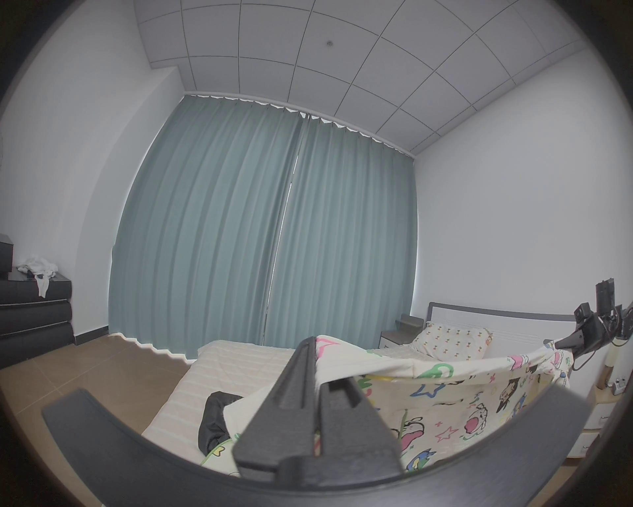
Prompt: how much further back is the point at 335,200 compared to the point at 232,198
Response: 0.29 m

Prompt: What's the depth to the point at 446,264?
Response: 1.52 m

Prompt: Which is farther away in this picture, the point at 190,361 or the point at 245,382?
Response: the point at 190,361

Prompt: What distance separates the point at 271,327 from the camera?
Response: 1.43 m

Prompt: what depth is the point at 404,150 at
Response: 2.11 m

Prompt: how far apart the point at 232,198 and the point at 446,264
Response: 2.24 m

